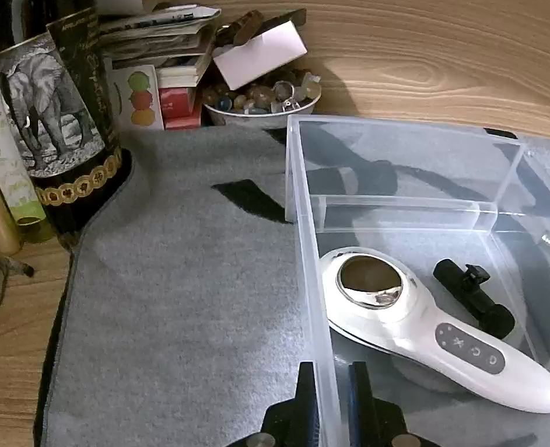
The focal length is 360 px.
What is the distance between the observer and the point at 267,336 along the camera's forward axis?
0.180m

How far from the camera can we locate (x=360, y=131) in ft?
0.646

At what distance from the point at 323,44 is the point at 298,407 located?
0.351 metres

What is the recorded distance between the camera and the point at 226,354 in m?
0.173

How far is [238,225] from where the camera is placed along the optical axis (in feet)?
0.782

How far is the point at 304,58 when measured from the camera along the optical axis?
1.150 ft

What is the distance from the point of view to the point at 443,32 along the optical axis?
12.95 inches

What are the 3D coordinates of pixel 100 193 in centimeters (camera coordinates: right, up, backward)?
(-11.4, 2.3, -21.5)

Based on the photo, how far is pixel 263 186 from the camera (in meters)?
0.266

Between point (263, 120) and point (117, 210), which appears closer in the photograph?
point (117, 210)

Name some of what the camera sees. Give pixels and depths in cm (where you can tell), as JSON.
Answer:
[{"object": "bench", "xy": [453, 23], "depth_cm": 32.1}, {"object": "matt black plastic clip", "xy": [473, 300], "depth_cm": 17.9}, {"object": "bin", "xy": [505, 186], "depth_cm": 21.4}, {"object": "bottle", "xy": [45, 63]}, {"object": "mat", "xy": [185, 314], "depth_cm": 19.1}]

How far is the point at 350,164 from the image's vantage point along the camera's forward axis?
21.2 centimetres

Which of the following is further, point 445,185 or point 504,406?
point 445,185

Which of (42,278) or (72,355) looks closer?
(72,355)

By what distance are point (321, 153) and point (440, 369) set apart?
0.443 ft

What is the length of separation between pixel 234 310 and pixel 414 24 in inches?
13.42

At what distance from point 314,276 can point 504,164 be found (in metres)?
0.175

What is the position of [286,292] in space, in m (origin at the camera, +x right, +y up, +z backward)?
(0.006, -0.039, -0.200)
